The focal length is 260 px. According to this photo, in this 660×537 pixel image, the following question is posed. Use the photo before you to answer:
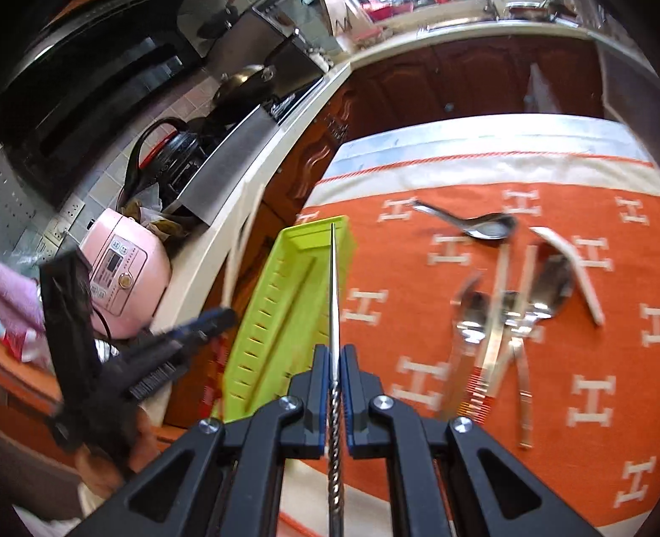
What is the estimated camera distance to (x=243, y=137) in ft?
1.714

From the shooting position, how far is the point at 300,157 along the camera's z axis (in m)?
0.622

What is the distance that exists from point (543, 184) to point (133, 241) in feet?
2.137

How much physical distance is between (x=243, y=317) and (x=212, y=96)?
108.2 centimetres

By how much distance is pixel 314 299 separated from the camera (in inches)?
13.36

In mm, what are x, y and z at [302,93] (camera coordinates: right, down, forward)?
(-102, -641, 784)

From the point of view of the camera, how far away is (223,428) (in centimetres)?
6.3

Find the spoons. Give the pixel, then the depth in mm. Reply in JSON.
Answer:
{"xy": [480, 314], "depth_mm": 208}

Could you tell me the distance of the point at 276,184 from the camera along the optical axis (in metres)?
0.558

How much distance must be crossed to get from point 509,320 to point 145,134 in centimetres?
73.0

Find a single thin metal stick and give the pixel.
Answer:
(333,289)

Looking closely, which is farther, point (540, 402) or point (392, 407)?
point (540, 402)

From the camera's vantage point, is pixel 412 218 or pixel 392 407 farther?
pixel 412 218

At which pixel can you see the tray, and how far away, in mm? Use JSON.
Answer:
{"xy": [265, 314], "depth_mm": 347}

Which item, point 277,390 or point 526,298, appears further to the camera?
point 277,390

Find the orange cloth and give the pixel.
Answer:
(586,353)

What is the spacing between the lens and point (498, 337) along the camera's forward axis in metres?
0.187

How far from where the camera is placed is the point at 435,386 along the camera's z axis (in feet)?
0.660

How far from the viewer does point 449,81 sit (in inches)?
29.76

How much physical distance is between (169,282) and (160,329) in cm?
12.5

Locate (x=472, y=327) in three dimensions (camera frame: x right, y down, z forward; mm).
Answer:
(132, 53, 209)
